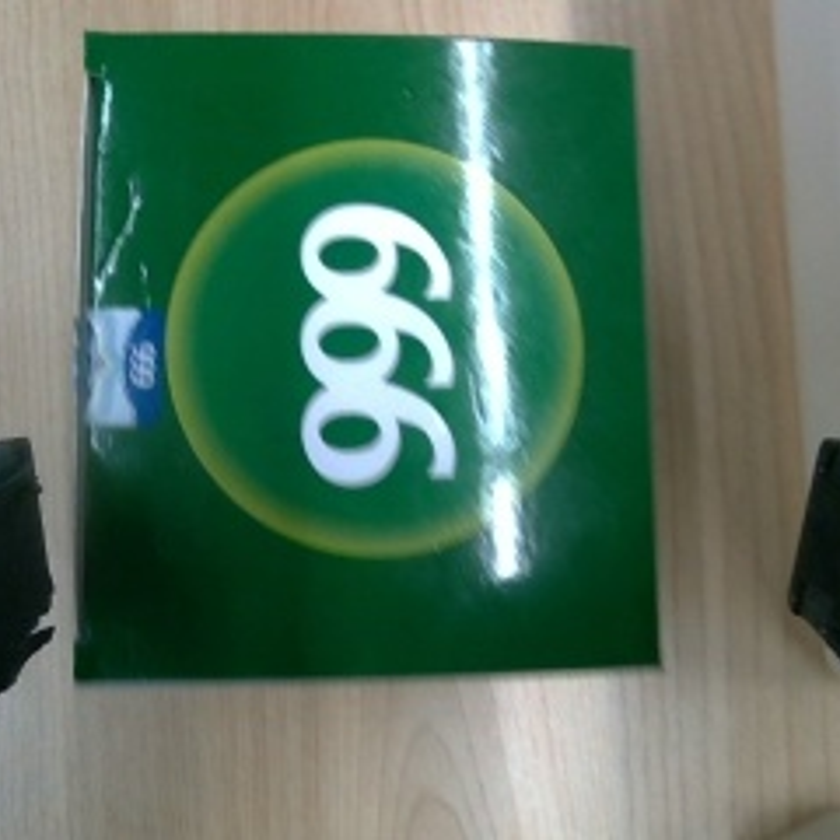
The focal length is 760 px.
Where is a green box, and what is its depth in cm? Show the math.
Position in the image: (365, 432)
Endpoints: (82, 356), (645, 356)
Size in pixels = 645 - 82 = 563 px
Real size ≈ 7.4 cm
Depth = focal length * real size / size in pixels = 760 * 7.4 / 563 = 10.0 cm
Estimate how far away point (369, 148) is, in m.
0.101
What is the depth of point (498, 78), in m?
0.103
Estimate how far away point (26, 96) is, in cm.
17.4
